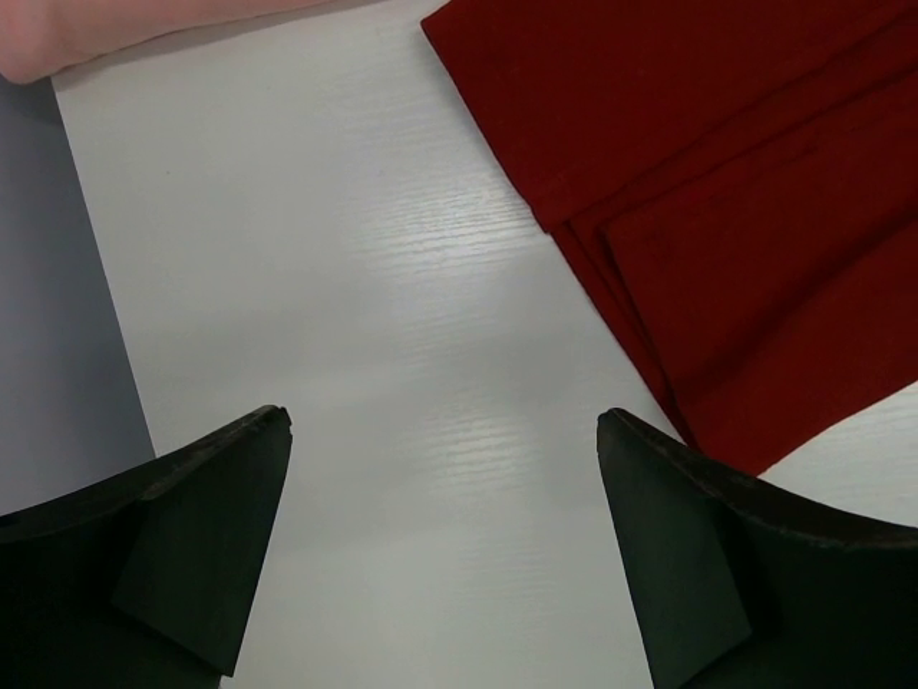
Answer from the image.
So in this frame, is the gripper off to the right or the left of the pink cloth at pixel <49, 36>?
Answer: Right.
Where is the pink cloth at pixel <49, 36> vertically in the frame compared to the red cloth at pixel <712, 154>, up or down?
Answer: Up.
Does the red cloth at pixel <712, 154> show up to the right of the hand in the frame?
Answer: Yep.
